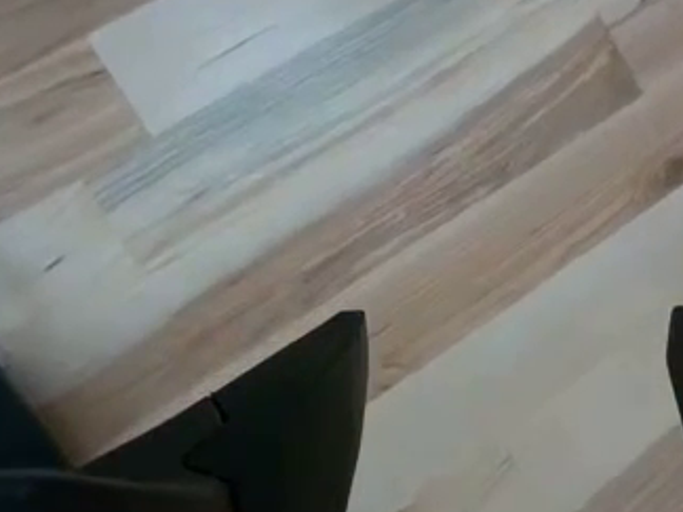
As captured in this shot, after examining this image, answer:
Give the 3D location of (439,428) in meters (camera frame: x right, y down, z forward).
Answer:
(0.041, 0.071, 0.283)

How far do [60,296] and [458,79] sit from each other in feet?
0.571

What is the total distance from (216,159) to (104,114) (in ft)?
0.140

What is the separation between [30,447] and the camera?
24.8cm

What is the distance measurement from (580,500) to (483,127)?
6.59 inches

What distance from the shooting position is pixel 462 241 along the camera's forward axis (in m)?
0.281

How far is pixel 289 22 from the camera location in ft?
0.893

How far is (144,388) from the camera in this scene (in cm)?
27.4

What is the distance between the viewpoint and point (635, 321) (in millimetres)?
288

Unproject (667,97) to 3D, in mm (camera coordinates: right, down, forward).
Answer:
(146, -71, 285)

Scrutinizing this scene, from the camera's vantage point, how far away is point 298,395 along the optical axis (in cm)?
7.7

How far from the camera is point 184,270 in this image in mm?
273

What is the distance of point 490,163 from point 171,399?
0.511ft

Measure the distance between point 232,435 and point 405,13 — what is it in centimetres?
24.0

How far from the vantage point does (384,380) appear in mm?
280

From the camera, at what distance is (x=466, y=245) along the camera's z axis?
0.281 m

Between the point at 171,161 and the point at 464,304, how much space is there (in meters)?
0.128

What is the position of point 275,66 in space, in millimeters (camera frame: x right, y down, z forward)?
(-25, -75, 273)
